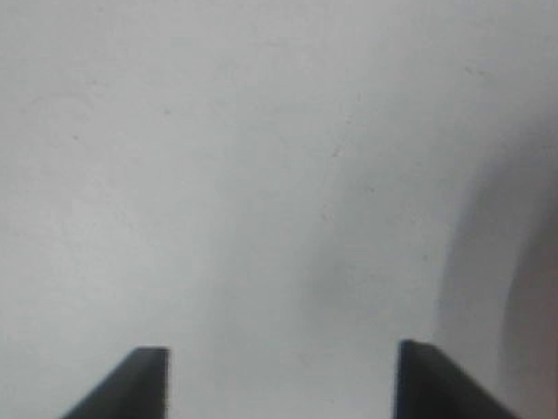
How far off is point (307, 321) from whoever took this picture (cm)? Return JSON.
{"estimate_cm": 23.5}

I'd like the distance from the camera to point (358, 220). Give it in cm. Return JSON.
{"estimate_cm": 23.3}

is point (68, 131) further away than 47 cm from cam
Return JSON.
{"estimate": false}

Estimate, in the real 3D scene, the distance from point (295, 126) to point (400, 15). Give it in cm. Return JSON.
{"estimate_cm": 5.1}

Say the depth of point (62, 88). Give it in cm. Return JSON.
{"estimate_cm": 23.0}

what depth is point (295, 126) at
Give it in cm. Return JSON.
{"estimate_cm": 23.1}

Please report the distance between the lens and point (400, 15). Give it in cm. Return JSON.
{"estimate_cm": 22.9}

